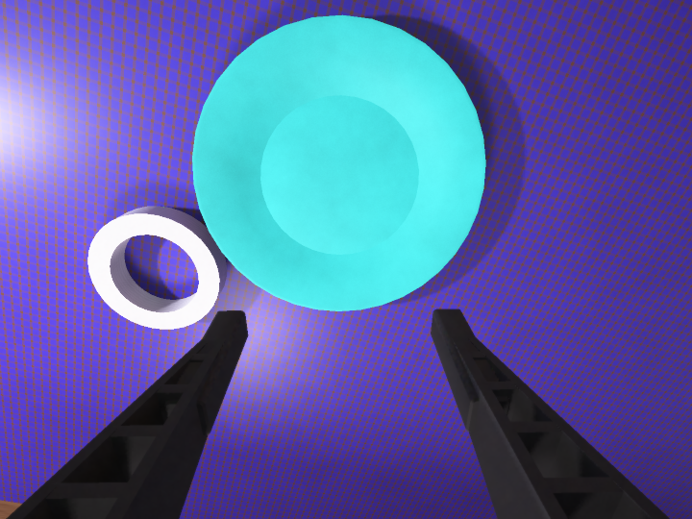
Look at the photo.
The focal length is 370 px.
Depth of the plate seen at 338,162 from the viewer? Give it in millimeters. A rough figure will do. -> 310
How far does the spot at pixel 585,146 lie from the point of view of this shot? Give it in millimeters. A rough figure will do. -> 312
How much distance separates the camera from the spot at pixel 301,80? Give it in millimeters. A rough figure will do. -> 280
Q: distance between the spot at pixel 337,135 and the plate seen at 338,162? Give it in millimeters. A rough figure will do. -> 21
Is the spot at pixel 636,149 nearer than 700 millimeters to the camera or not? -> yes
Estimate the distance that separates the spot at pixel 21,210 and the spot at pixel 301,80. Give it in millimeters. A rough figure will do. -> 271
Using depth, how far is the spot at pixel 278,251 from the spot at pixel 636,149? Give it in millimeters. A rough figure will do. -> 320
